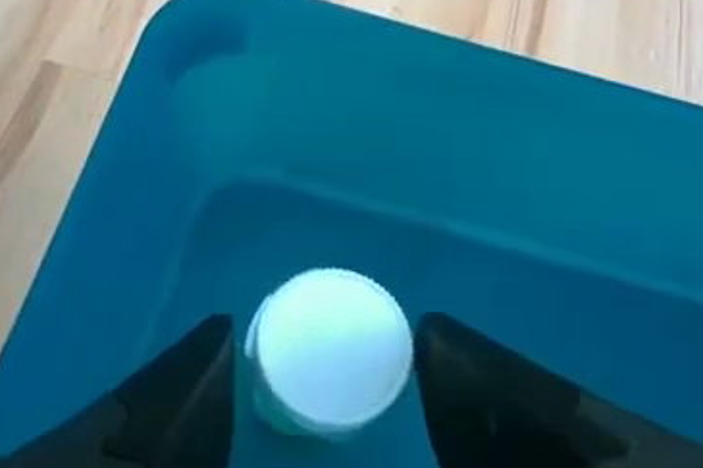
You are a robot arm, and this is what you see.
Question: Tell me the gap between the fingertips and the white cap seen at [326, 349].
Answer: About 7 millimetres

